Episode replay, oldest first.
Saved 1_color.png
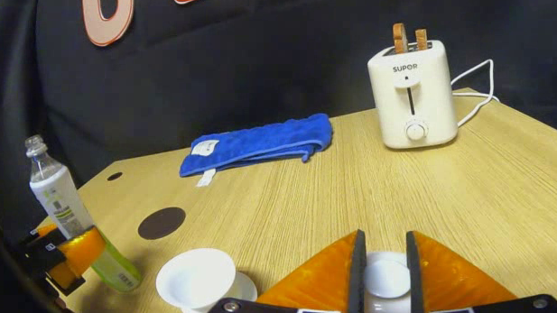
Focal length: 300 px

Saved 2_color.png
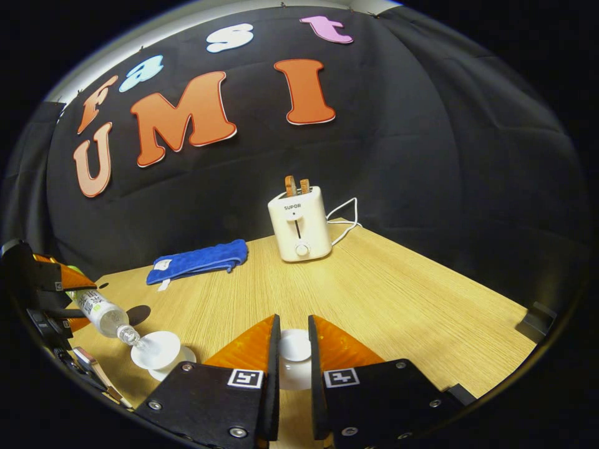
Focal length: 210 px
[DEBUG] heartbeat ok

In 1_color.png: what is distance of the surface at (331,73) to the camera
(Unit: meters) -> About 0.632 m.
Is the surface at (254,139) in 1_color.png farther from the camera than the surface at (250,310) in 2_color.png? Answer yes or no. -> Yes.
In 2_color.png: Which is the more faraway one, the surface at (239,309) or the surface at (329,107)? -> The surface at (329,107).
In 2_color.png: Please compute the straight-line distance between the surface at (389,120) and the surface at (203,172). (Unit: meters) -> About 0.655 m.
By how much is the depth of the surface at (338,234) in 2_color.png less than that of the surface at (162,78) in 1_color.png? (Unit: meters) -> 0.138 m.
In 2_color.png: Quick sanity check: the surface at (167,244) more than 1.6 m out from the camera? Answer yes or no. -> No.
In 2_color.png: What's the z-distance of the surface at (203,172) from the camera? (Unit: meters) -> About 0.580 m.
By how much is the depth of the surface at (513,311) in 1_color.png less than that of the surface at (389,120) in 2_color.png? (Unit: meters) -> 0.487 m.
